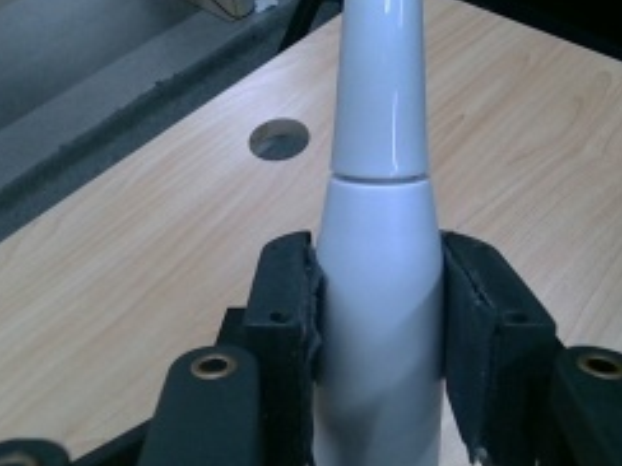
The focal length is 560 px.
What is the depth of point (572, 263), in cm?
35.1
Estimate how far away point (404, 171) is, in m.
0.09
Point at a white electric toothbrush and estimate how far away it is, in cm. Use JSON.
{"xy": [381, 245], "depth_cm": 9.0}
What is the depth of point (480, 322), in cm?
8.0
